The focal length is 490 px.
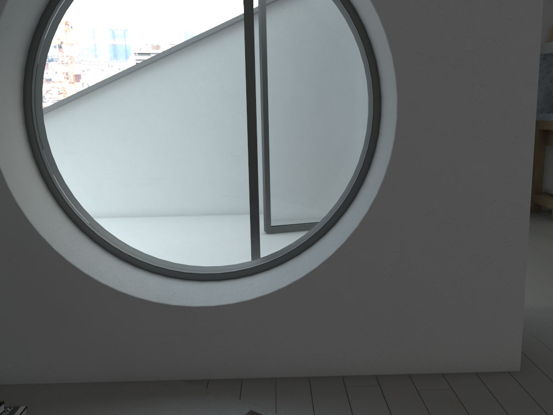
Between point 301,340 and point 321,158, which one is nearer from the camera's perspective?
point 301,340

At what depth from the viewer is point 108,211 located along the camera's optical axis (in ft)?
70.0

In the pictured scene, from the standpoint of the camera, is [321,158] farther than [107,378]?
Yes

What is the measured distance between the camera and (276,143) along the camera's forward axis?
4854 cm

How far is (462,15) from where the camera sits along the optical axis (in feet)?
5.53

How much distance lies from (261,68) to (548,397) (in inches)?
1472

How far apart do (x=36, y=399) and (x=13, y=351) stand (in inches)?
8.6

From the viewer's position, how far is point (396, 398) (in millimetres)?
1783

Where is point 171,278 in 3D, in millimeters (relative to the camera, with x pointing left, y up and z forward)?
(454, -304, 2122)

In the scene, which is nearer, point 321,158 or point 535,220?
point 535,220

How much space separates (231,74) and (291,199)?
2800 centimetres

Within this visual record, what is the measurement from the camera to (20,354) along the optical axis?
1.91m

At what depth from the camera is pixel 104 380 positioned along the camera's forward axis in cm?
193

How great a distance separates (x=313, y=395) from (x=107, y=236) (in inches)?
712

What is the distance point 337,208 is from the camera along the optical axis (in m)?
2.09

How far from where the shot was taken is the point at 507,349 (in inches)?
75.8

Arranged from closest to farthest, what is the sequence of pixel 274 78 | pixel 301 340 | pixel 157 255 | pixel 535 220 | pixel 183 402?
pixel 183 402 < pixel 301 340 < pixel 535 220 < pixel 157 255 < pixel 274 78

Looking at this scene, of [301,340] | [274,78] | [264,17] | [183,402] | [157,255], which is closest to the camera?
[183,402]

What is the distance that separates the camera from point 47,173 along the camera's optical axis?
2.03 meters

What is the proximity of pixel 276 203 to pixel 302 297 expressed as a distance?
4700 centimetres

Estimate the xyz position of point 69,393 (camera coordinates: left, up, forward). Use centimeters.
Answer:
(78, -70, 186)

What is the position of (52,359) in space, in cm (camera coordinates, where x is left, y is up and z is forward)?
(87, -59, 191)

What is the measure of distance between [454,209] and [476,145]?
0.82 ft
